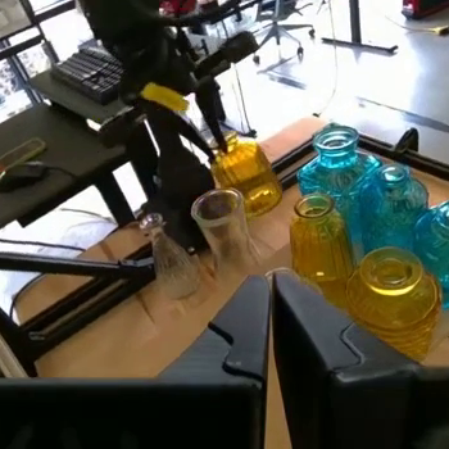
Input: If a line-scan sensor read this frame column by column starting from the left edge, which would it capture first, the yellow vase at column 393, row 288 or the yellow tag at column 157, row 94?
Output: the yellow tag
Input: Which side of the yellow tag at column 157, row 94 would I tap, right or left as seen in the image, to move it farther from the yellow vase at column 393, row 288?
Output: right
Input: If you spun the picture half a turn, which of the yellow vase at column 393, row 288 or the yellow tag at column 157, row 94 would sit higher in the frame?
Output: the yellow vase
